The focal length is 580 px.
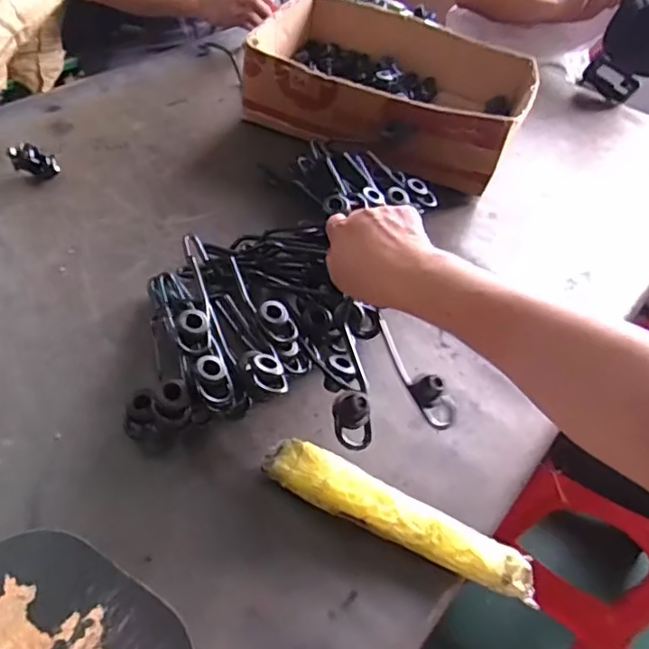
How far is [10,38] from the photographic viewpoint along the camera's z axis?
159.5cm

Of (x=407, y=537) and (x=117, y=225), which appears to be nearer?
(x=407, y=537)

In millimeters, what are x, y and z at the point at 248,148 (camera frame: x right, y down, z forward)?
(-120, -278, 886)

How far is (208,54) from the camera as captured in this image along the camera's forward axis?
1.034 meters

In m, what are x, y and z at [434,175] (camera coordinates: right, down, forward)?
(0.166, -0.228, 0.882)

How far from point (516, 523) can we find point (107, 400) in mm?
817

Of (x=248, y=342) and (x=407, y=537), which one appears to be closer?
(x=407, y=537)

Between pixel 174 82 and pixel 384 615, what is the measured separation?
864 mm

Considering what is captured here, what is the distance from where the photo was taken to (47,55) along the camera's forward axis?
1862 mm

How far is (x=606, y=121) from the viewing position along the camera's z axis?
117.8 centimetres

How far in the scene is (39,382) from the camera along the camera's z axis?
582 mm

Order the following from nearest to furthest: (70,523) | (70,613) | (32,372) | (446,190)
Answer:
(70,613)
(70,523)
(32,372)
(446,190)

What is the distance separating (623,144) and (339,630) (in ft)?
3.334

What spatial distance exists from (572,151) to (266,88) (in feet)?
1.797

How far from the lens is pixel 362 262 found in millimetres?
477

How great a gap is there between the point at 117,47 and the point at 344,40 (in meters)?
0.546

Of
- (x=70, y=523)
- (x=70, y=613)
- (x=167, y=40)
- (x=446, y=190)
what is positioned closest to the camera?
(x=70, y=613)

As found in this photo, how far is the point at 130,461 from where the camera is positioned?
0.547 m

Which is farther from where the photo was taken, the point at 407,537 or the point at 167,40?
the point at 167,40

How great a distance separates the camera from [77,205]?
752 millimetres

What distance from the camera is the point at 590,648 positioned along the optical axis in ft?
3.864

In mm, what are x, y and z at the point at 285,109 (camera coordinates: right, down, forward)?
(-61, -338, 885)

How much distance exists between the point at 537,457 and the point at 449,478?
0.096m
